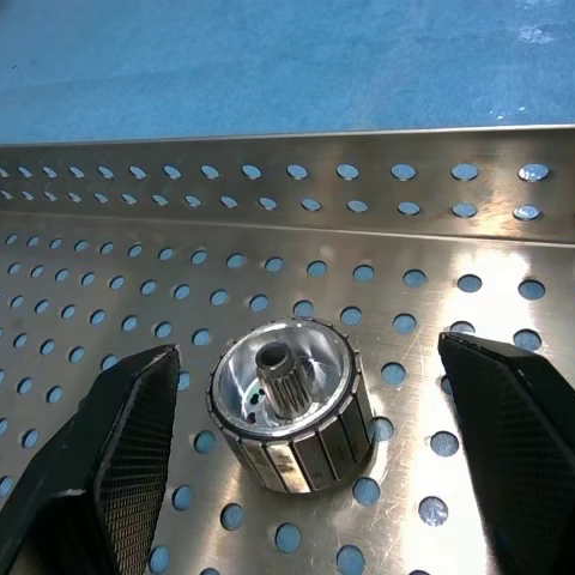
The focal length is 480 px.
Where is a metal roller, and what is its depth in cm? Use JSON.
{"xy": [288, 404], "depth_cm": 10.0}
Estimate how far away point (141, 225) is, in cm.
19.8
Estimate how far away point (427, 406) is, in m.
0.12
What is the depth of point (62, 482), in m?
0.06
